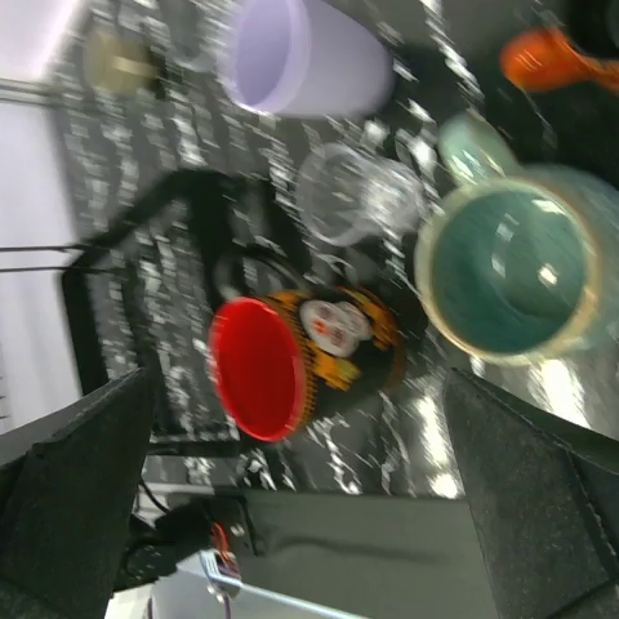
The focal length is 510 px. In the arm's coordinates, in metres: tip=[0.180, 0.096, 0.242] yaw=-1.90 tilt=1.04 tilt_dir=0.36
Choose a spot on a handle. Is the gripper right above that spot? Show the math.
Handle: pixel (477, 155)
Where the gripper would land: (579, 308)
Error right in the image ≈ -0.031 m
Error up in the image ≈ 0.085 m
Image right, in the arm's axes = (cos(yaw), sin(yaw)) = (cos(-1.90), sin(-1.90)) = (-0.323, -0.946)
Image up, in the arm's axes = (-sin(yaw), cos(yaw)) = (0.946, -0.323)
Move = error right × image right + error up × image up = -0.031 × (-0.323, -0.946) + 0.085 × (0.946, -0.323) = (0.090, 0.002) m
New position = tip + move = (0.180, 0.096) + (0.090, 0.002) = (0.270, 0.098) m
Length of the move = √(0.090² + 0.002²) = 0.090 m
Lined up (within 0.02 m)? 0.090 ≥ 0.02, so no
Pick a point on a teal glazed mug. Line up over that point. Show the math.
Teal glazed mug: pixel (533, 263)
Where the gripper would land: (579, 308)
Error right in the image ≈ -0.029 m
Error up in the image ≈ 0.026 m
Image right, in the arm's axes = (cos(yaw), sin(yaw)) = (cos(-1.90), sin(-1.90)) = (-0.323, -0.946)
Image up, in the arm's axes = (-sin(yaw), cos(yaw)) = (0.946, -0.323)
Move = error right × image right + error up × image up = -0.029 × (-0.323, -0.946) + 0.026 × (0.946, -0.323) = (0.034, 0.019) m
New position = tip + move = (0.180, 0.096) + (0.034, 0.019) = (0.214, 0.115) m
Length of the move = √(0.034² + 0.019²) = 0.039 m
Lined up to begin with (within 0.02 m)? 0.039 ≥ 0.02, so no
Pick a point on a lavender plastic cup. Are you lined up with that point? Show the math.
Lavender plastic cup: pixel (297, 58)
Where the gripper would land: (579, 308)
Error right in the image ≈ -0.127 m
Error up in the image ≈ 0.149 m
Image right, in the arm's axes = (cos(yaw), sin(yaw)) = (cos(-1.90), sin(-1.90)) = (-0.323, -0.946)
Image up, in the arm's axes = (-sin(yaw), cos(yaw)) = (0.946, -0.323)
Move = error right × image right + error up × image up = -0.127 × (-0.323, -0.946) + 0.149 × (0.946, -0.323) = (0.182, 0.072) m
New position = tip + move = (0.180, 0.096) + (0.182, 0.072) = (0.362, 0.168) m
Length of the move = √(0.182² + 0.072²) = 0.196 m
Lined up (within 0.02 m)? 0.196 ≥ 0.02, so no
